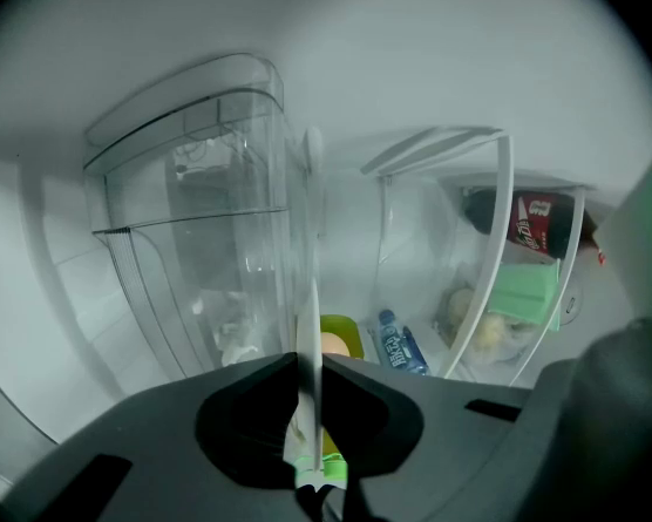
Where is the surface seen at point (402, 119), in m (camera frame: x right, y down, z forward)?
(0.061, -0.109, 0.113)

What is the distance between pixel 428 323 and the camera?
1.511 feet

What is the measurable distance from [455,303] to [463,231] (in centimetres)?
18.0

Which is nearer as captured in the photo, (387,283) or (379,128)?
(379,128)

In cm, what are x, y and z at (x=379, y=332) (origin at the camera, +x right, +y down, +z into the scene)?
(13.7, 17.9, 42.3)

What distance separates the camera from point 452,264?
1.381ft

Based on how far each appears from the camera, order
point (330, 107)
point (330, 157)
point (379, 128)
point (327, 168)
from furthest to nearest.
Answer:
point (327, 168) > point (330, 157) > point (379, 128) > point (330, 107)

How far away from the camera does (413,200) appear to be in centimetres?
36.5

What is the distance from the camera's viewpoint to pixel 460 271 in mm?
422

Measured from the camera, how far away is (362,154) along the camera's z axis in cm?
21.7

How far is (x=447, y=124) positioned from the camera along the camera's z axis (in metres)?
0.111

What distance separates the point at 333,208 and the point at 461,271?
0.375 meters

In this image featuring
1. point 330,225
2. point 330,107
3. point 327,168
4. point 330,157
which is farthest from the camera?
point 330,225

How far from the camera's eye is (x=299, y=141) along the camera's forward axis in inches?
6.54

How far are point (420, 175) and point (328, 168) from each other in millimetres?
200

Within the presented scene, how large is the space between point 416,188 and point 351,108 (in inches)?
12.40

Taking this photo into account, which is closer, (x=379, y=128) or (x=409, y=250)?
(x=379, y=128)

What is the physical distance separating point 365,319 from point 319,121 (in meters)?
0.450

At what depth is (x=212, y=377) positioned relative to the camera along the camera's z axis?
6.2cm

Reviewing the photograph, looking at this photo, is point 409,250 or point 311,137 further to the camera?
point 409,250

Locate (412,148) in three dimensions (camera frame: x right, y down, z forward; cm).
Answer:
(9.6, -12.2, 16.9)

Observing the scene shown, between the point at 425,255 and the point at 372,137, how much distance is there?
1.102ft

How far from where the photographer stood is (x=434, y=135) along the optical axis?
132mm
